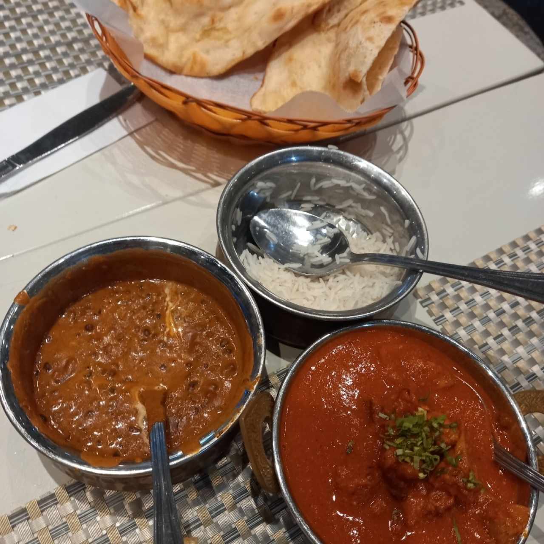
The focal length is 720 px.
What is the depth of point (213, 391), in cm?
40.6
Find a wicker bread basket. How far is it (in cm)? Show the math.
Position in the image: (242, 117)
Edge pixels: (117, 68), (392, 109)
Span in the image = √((392 − 117)² + (109 − 68)²) = 278 px
Physical span ≈ 18.2 cm
Distance = focal length × physical span / span in the image = 720 × 18.2 / 278 = 47.1 cm
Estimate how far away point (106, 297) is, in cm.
42.9
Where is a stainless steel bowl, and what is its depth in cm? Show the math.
Position in the image: (272, 197)
Edge pixels: (225, 188), (420, 273)
Span in the image = √((420 − 225)² + (273 − 188)²) = 213 px
Physical span ≈ 13.9 cm
Distance = focal length × physical span / span in the image = 720 × 13.9 / 213 = 47.0 cm
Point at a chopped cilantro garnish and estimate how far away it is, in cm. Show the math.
Position in the image: (418, 440)
Edge pixels: (380, 412), (454, 466)
Span in the image = √((454 − 380)² + (466 − 412)²) = 92 px
Physical span ≈ 4.9 cm
Distance = focal length × physical span / span in the image = 720 × 4.9 / 92 = 38.3 cm
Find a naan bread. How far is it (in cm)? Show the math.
Position in the image: (383, 62)
Edge pixels: (368, 93), (400, 25)
Span in the image = √((400 − 368)² + (93 − 25)²) = 75 px
Physical span ≈ 5.1 cm
Distance = focal length × physical span / span in the image = 720 × 5.1 / 75 = 49.0 cm
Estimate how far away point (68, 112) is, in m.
0.53
